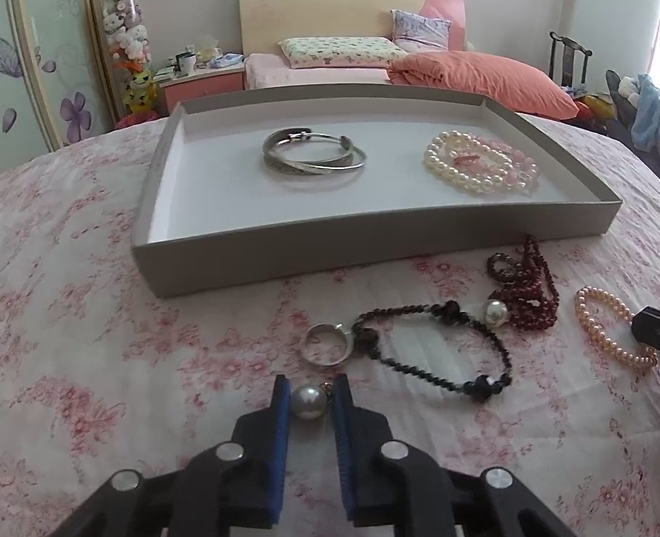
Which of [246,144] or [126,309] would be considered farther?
[246,144]

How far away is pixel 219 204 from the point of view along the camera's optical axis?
8.06 inches

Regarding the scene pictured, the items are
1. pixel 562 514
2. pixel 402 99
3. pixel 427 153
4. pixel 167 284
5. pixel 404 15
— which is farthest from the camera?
pixel 404 15

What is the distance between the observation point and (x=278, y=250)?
0.149 m

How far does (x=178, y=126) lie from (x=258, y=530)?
287 mm

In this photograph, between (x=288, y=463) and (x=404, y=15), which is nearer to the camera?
(x=288, y=463)

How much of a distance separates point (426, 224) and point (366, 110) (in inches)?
7.96

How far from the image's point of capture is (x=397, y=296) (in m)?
0.160

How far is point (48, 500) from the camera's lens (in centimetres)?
7.7

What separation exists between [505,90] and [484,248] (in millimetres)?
1202

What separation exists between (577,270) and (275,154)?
21.9 cm

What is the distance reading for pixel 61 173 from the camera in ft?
0.842

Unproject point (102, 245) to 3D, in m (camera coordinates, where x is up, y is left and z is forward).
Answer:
(0.018, 0.141, 0.180)

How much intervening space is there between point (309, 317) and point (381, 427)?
0.071 metres

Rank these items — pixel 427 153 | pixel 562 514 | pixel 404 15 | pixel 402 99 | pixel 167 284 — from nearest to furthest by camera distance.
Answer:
pixel 562 514, pixel 167 284, pixel 427 153, pixel 402 99, pixel 404 15

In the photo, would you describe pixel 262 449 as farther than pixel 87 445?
No

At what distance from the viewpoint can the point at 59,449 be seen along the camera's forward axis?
0.308 ft

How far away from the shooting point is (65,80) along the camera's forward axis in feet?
3.572

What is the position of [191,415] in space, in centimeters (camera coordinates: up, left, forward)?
(-5.5, 5.3, 11.4)

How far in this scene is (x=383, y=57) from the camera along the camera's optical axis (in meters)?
1.561

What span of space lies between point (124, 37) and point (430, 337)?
211.3 cm

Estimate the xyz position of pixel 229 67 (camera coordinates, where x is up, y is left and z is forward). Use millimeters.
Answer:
(1107, 522, 1581)

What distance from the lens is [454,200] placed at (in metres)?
0.219
